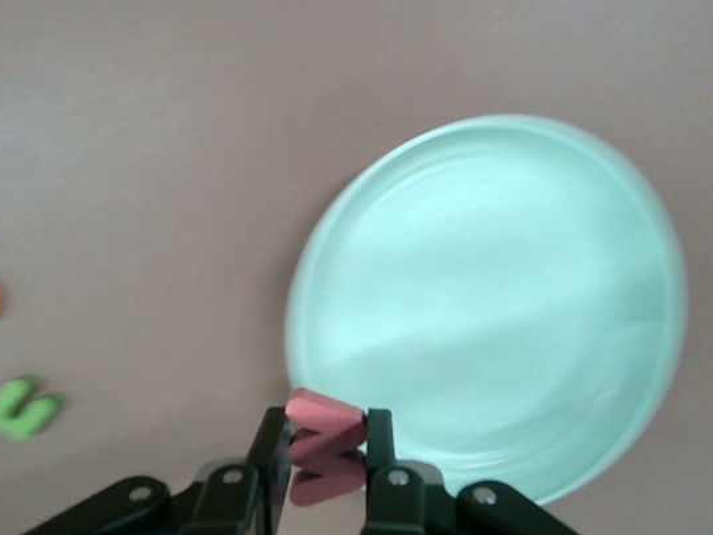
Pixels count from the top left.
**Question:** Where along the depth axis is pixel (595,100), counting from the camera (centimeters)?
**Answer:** I'd say 26 centimeters.

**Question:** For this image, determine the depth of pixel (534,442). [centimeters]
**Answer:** I'd say 28 centimeters.

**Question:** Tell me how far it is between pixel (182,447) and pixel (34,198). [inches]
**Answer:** Somewhere around 5 inches.

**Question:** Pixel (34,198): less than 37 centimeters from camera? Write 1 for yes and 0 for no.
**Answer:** 1

